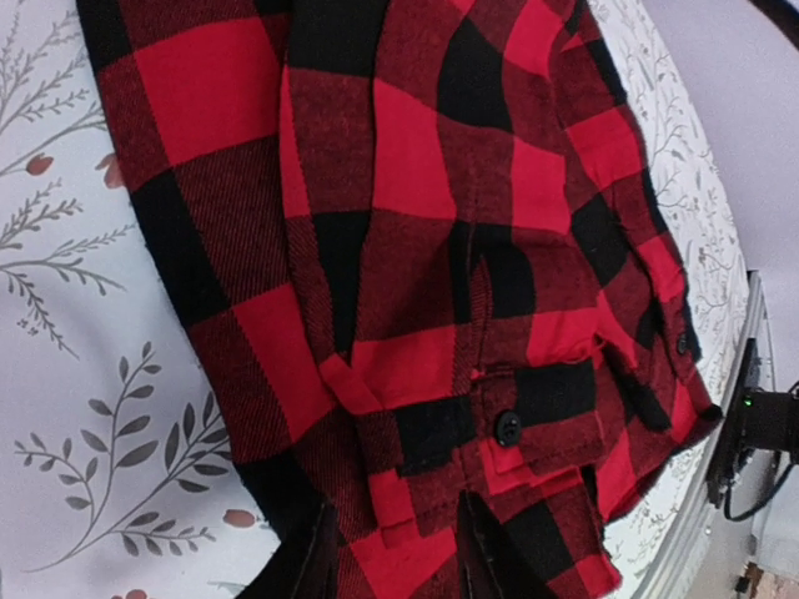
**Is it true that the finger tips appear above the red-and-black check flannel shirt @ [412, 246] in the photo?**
No.

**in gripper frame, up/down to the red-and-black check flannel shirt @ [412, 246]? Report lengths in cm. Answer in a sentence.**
On the wrist cam picture, the red-and-black check flannel shirt @ [412, 246] is away from where the fingers aim, vertically, by 4.7 cm up.

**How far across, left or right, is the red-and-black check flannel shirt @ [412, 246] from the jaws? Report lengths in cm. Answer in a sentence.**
The left/right gap between the gripper fingers and the red-and-black check flannel shirt @ [412, 246] measures 0.4 cm right.

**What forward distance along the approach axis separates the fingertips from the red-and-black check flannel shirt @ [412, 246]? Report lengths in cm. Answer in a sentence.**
Only counting the approach direction, the red-and-black check flannel shirt @ [412, 246] is forward of the fingertip plane by 5.5 cm.

